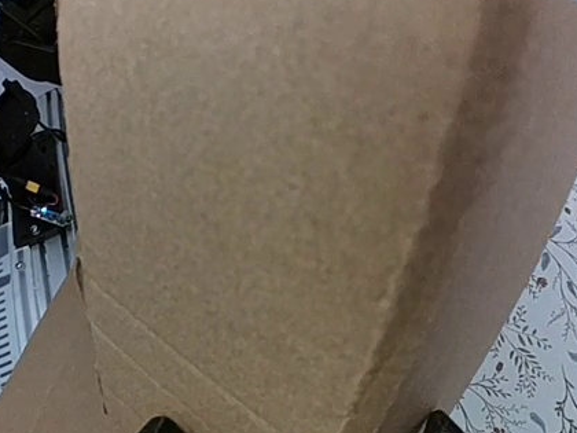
<question>How far is the point at (6, 36) to the point at (188, 402)? Use centimeters.</question>
<answer>34.0 centimetres.</answer>
<question>From the camera's point of view, is the point at (55, 99) more than 200 centimetres away? Yes or no?</question>
<answer>No.</answer>
<question>What's the depth of the point at (6, 36) in this frame? Use centimeters.</question>
<answer>29.7 centimetres.</answer>
<question>Now determine: the point at (188, 402) or the point at (411, 333), which is farther from the camera?</question>
<answer>The point at (188, 402).</answer>
<question>Distance, the point at (411, 333) to the point at (55, 99)? Use centimeters.</question>
<answer>76.2 centimetres.</answer>
